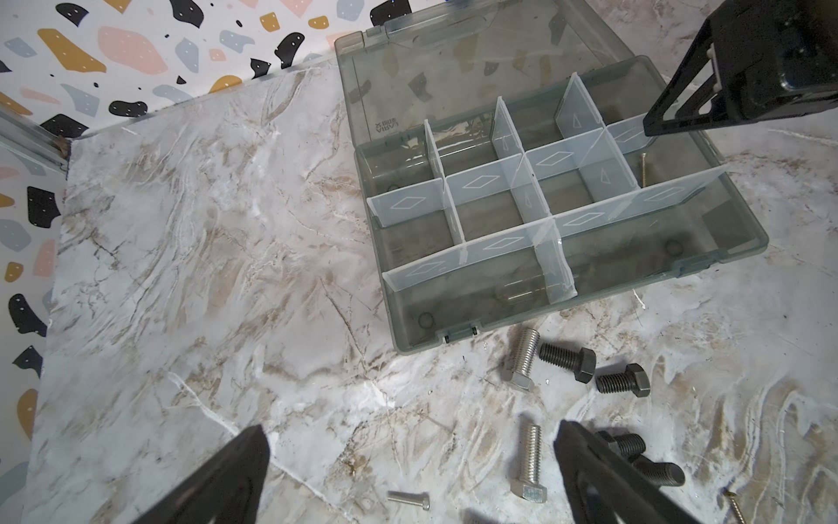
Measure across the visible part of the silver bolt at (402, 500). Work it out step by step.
Actual size ≈ 3.5 cm
Endpoints: (387, 499), (429, 502)
Size in pixels = sqrt((429 - 387)^2 + (502 - 499)^2) = 42 px
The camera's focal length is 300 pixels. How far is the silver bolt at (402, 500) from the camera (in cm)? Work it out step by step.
Depth = focal length * actual size / size in pixels = 300 * 3.5 / 42 = 25.0 cm
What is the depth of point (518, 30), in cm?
37.5
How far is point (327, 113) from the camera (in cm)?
37.7
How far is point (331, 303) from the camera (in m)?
0.304
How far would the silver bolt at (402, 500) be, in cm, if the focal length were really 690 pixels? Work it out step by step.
Depth = focal length * actual size / size in pixels = 690 * 3.5 / 42 = 57.5 cm
